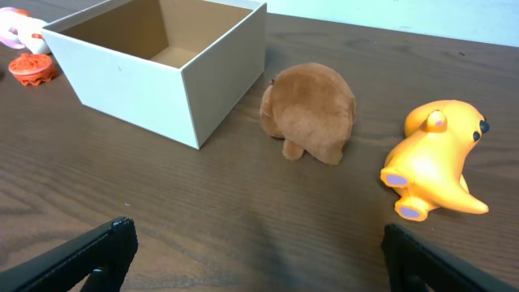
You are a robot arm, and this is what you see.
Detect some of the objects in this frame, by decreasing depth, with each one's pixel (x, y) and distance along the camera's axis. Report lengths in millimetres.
white and pink toy: [18, 30]; 408 mm
orange round toy: [32, 69]; 363 mm
brown plush toy: [310, 106]; 244 mm
white cardboard box: [173, 69]; 224 mm
yellow dog toy: [425, 169]; 211 mm

